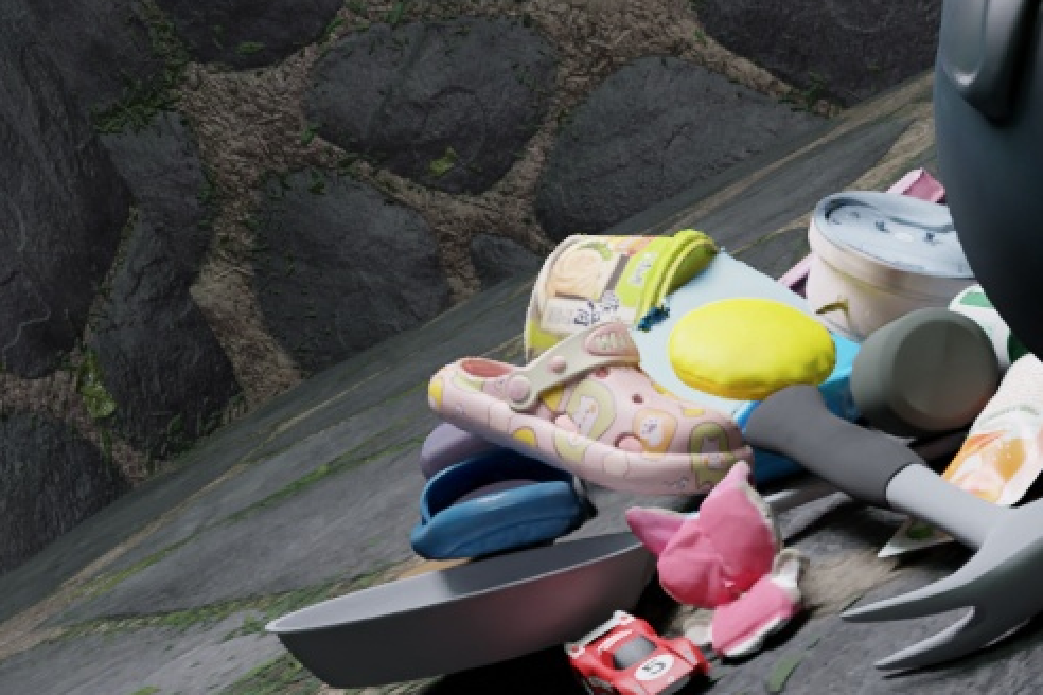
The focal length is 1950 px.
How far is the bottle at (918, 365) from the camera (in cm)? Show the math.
Edge pixels: (851, 370), (1003, 370)
True span across the view ≈ 7.5 cm
Apparent span = 1003 − 851 = 152 px
Depth = focal length × true span ÷ apparent span = 1950 × 7.5 ÷ 152 = 96.2 cm
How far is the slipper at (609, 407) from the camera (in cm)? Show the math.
Edge pixels: (452, 362), (725, 474)
True span across the view ≈ 15.9 cm
Apparent span = √((725 − 452)² + (474 − 362)²) = 295 px
Depth = focal length × true span ÷ apparent span = 1950 × 15.9 ÷ 295 = 105.1 cm
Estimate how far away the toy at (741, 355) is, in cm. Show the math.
Edge pixels: (666, 351), (837, 351)
True span across the view ≈ 9.3 cm
Apparent span = 837 − 666 = 171 px
Depth = focal length × true span ÷ apparent span = 1950 × 9.3 ÷ 171 = 106.1 cm
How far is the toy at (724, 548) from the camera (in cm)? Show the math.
Edge pixels: (657, 508), (739, 658)
True span across the view ≈ 7.6 cm
Apparent span = √((739 − 657)² + (658 − 508)²) = 171 px
Depth = focal length × true span ÷ apparent span = 1950 × 7.6 ÷ 171 = 86.7 cm
